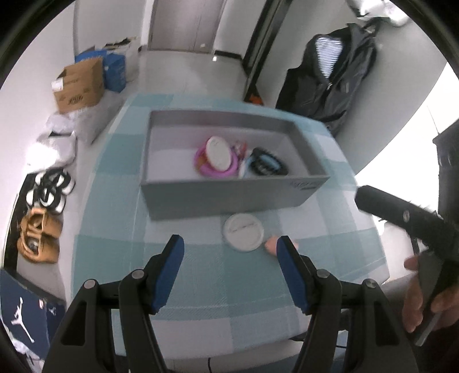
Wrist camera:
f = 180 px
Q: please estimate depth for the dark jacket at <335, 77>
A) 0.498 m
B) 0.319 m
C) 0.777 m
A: B
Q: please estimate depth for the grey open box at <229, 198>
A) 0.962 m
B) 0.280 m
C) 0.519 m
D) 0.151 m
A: D
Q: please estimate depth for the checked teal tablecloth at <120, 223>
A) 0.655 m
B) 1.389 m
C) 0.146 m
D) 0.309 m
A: C
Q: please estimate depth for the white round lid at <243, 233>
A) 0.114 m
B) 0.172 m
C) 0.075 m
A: B
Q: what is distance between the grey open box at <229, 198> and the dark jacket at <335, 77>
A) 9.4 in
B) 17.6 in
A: B
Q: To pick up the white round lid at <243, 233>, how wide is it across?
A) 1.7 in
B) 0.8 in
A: A
